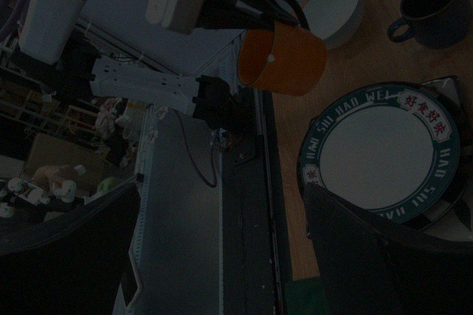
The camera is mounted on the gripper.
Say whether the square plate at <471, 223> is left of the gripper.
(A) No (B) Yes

A

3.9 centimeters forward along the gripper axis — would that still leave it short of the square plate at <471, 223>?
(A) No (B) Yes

B

